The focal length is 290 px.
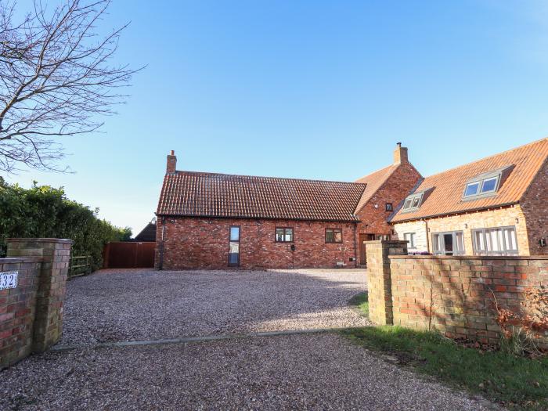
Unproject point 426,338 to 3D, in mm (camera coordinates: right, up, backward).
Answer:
(2423, -2118, -4586)

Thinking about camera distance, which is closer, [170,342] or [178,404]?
[178,404]

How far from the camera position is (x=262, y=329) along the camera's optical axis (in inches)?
209

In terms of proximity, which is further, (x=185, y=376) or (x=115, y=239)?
(x=115, y=239)

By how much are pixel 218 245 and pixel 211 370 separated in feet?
48.2

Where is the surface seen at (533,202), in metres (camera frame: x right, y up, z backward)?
(11.61, 0.14, -12.89)

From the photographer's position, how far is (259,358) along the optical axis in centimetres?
391

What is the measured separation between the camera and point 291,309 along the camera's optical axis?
22.8ft

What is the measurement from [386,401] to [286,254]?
52.7 ft

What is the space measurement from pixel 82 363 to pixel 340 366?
332 cm

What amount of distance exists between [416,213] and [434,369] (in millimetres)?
17527

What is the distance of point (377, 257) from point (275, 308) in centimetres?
283

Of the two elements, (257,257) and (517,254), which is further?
(257,257)

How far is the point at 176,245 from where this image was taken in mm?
17406

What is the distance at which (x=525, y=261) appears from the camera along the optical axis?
4.07 meters

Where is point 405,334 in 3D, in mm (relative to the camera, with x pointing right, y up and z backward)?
(2188, -2155, -4809)

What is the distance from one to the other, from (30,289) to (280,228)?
1575cm

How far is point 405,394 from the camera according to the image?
300 cm

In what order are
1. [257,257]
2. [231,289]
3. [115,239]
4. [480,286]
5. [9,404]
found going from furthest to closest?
1. [115,239]
2. [257,257]
3. [231,289]
4. [480,286]
5. [9,404]

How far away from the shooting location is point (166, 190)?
62.8ft

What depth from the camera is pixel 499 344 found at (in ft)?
13.3

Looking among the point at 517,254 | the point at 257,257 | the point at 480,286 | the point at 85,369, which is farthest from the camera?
the point at 257,257

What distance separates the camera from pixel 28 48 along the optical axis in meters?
3.76
